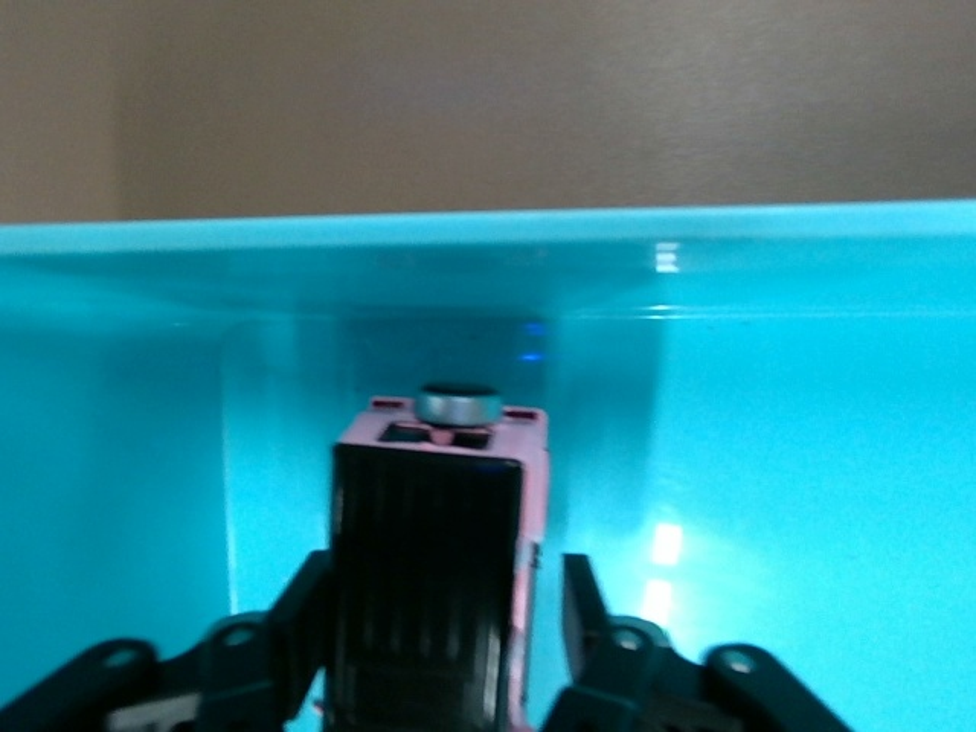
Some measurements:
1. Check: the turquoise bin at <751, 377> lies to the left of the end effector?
No
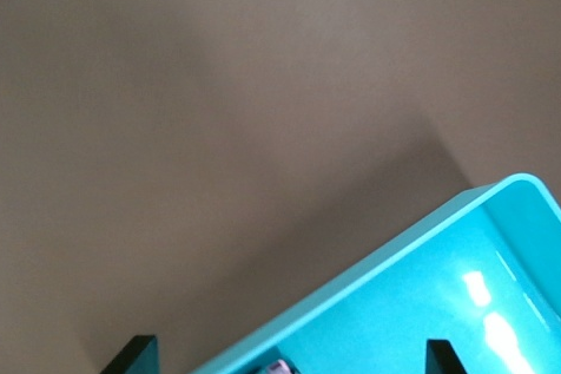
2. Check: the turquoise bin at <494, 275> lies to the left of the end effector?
No
